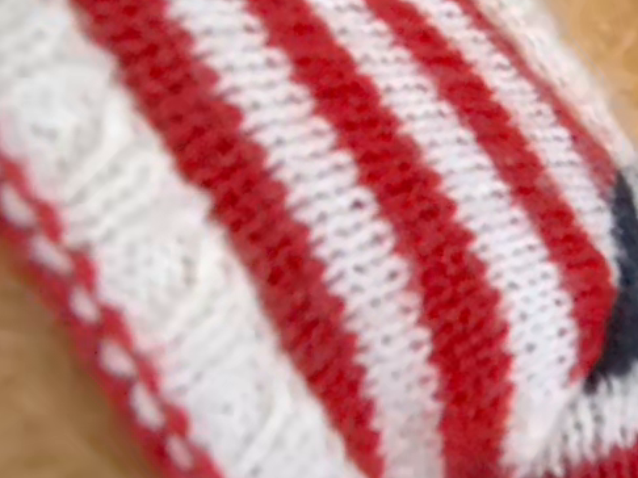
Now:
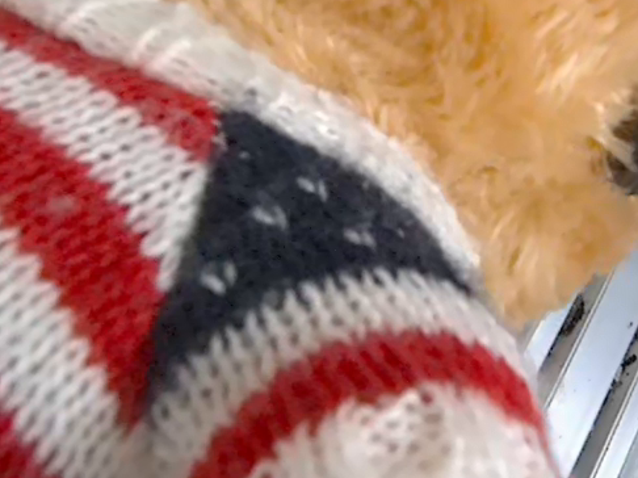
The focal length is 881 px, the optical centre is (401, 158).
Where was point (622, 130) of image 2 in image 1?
moved
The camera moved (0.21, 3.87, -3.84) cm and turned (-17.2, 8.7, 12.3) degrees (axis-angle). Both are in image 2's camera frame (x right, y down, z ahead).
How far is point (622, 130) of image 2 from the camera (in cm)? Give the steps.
Match in image 1: it moved, so can't triangulate
Estimated depth ≈ 13.3 cm
